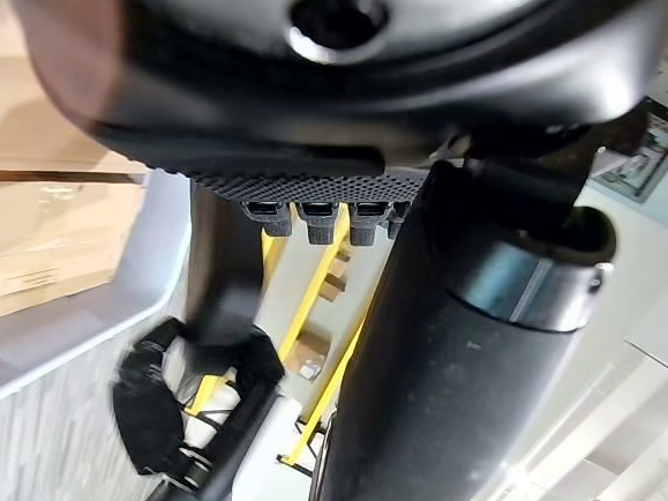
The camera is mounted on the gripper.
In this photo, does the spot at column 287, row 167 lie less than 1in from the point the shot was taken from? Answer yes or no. no
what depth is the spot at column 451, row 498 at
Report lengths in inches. 3.0in
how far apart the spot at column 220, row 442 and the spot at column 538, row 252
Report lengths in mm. 274mm
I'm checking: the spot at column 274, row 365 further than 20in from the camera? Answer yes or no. no
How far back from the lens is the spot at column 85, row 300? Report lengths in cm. 53.7cm
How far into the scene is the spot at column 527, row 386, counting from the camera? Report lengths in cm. 6.1cm
